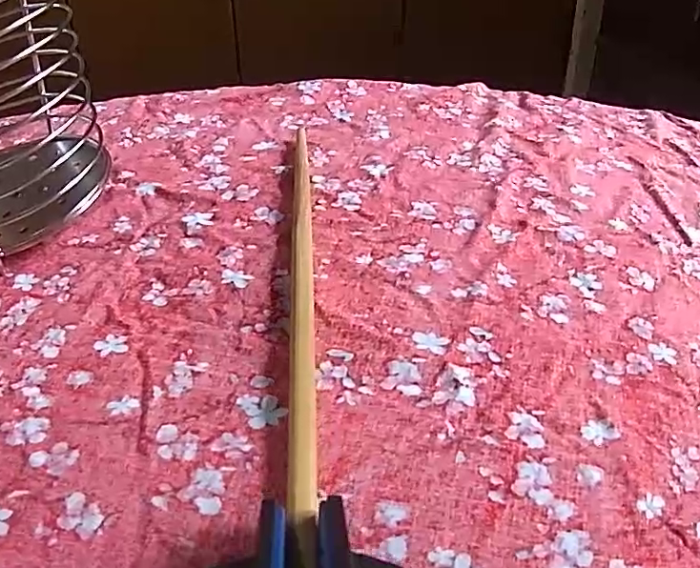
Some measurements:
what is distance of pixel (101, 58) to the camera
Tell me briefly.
The camera sees pixel (101, 58) at a depth of 122.4 cm.
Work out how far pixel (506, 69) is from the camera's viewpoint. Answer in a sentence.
In this image, the depth of pixel (506, 69) is roughly 135.1 cm.
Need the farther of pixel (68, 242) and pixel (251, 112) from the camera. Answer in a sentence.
As for pixel (68, 242) and pixel (251, 112), the farther away is pixel (251, 112).
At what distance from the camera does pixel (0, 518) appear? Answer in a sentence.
The distance from the camera to pixel (0, 518) comes out to 11.9 cm.
